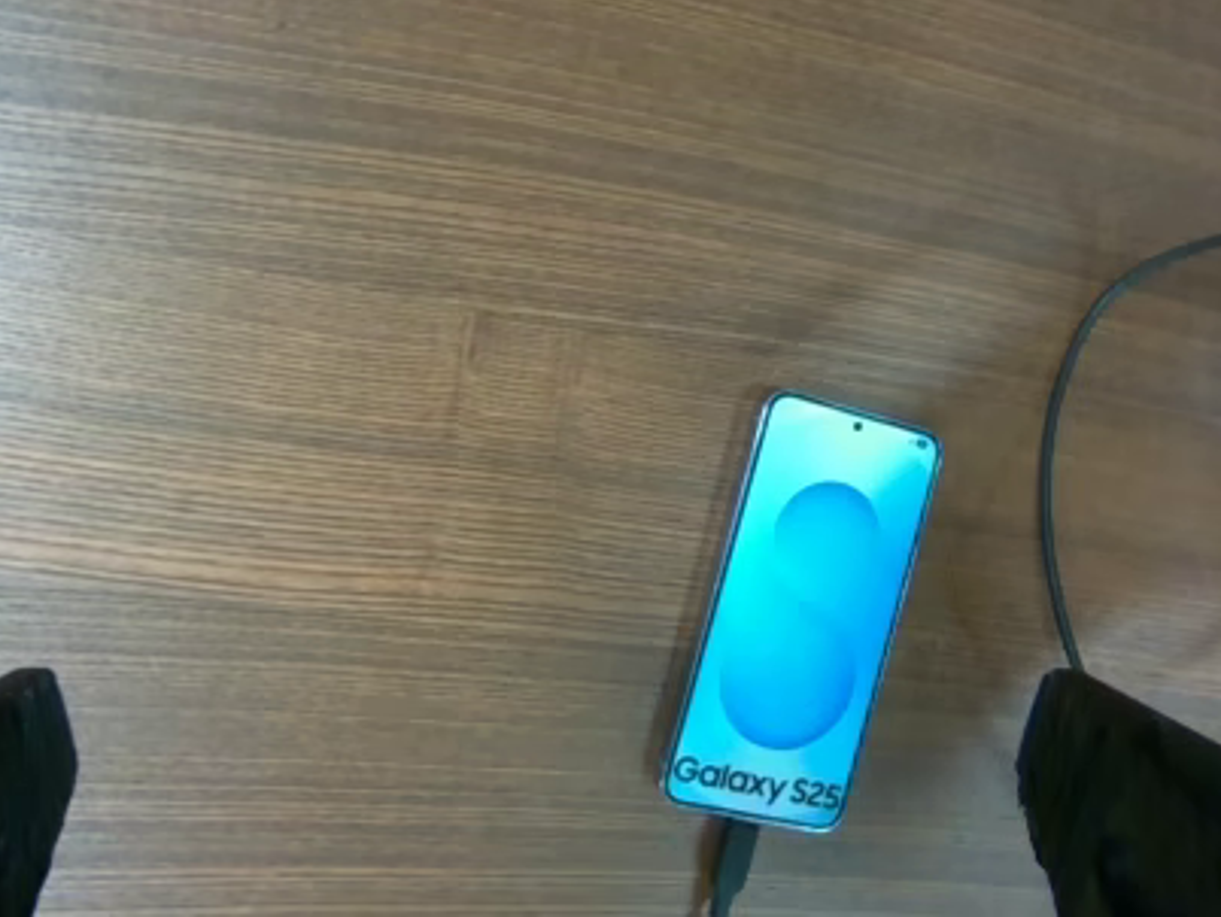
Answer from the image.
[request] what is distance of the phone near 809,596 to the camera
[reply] It's about 13.4in away.
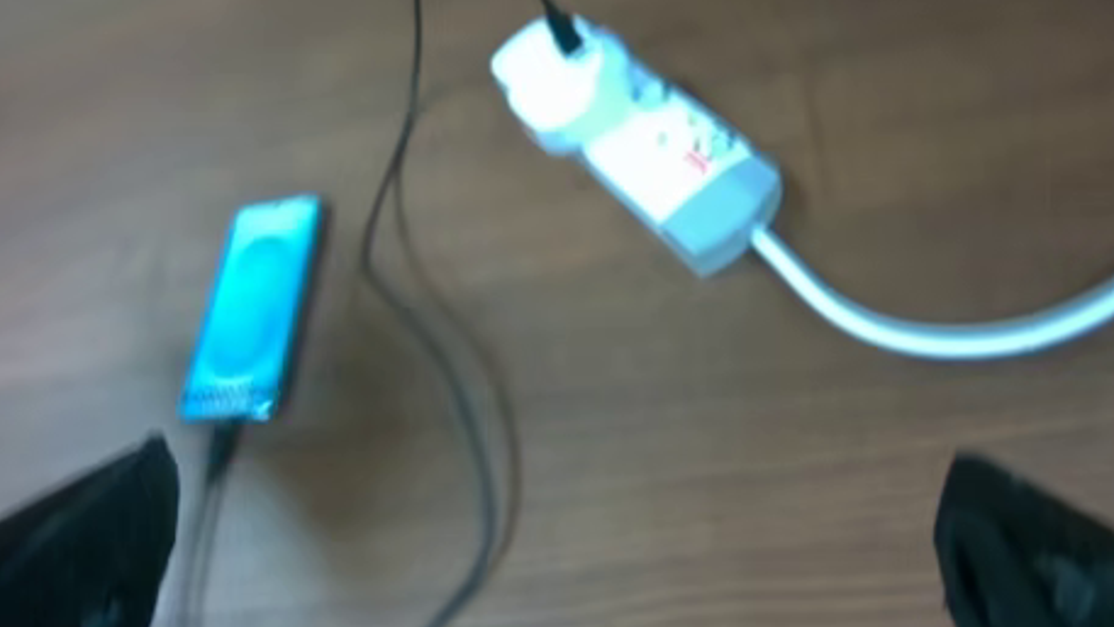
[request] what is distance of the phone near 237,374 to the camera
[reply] It's about 18.1in away.
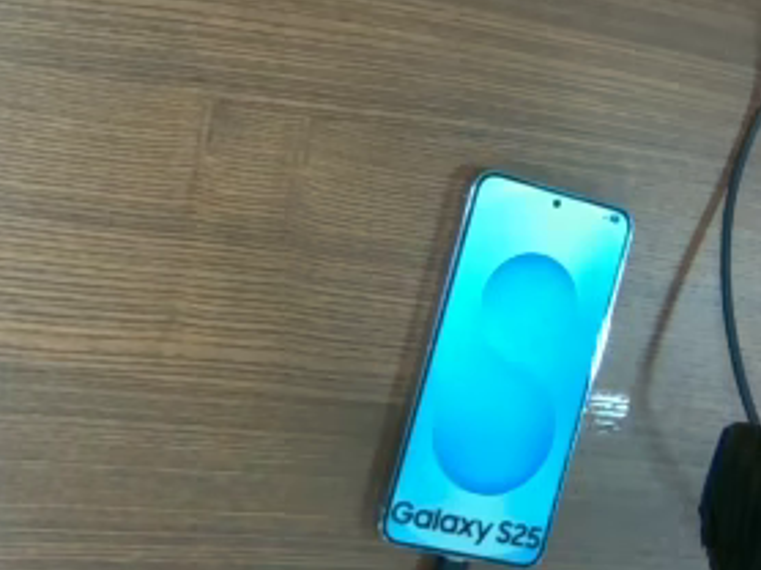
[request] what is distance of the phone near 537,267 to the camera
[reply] It's about 13.4in away.
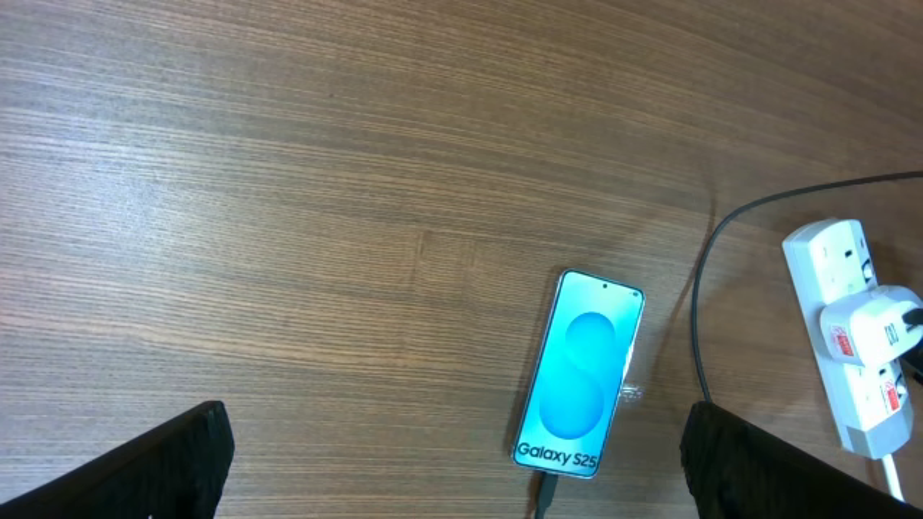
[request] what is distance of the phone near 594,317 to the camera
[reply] It's about 13.4in away.
